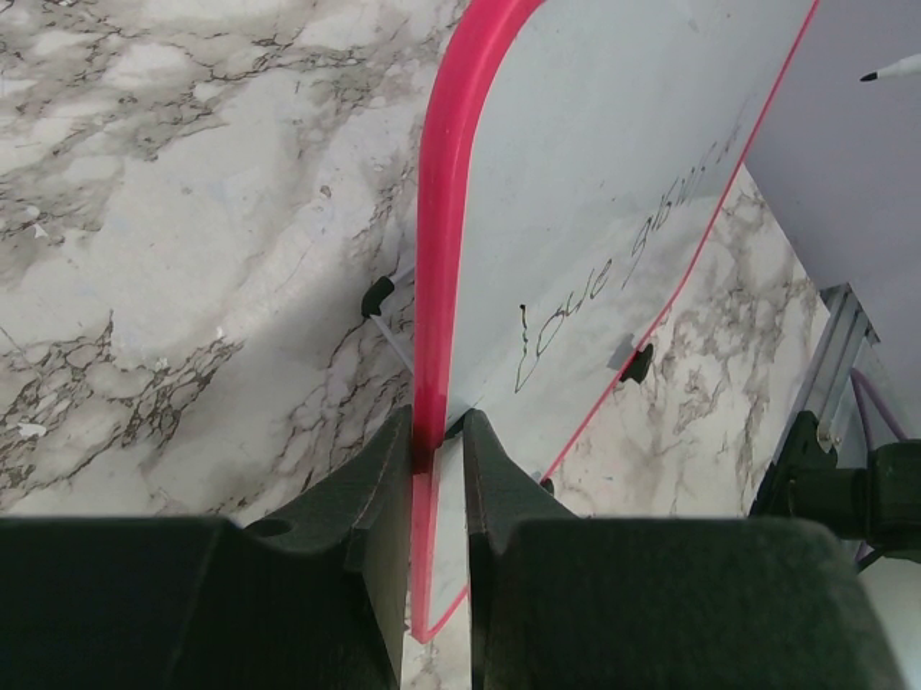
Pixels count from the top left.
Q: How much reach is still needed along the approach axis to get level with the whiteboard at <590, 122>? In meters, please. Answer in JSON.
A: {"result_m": 0.033}
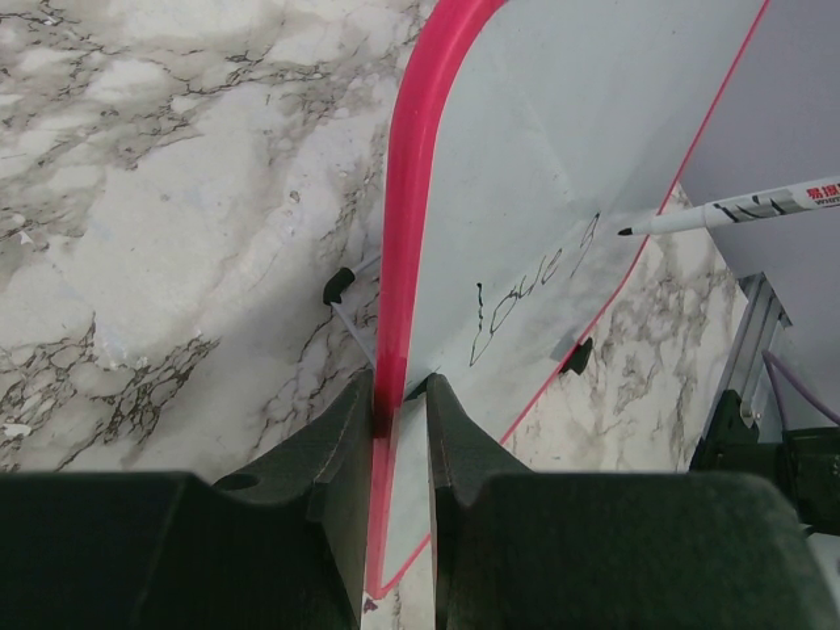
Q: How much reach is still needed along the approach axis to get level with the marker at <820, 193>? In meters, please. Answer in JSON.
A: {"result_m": 0.064}
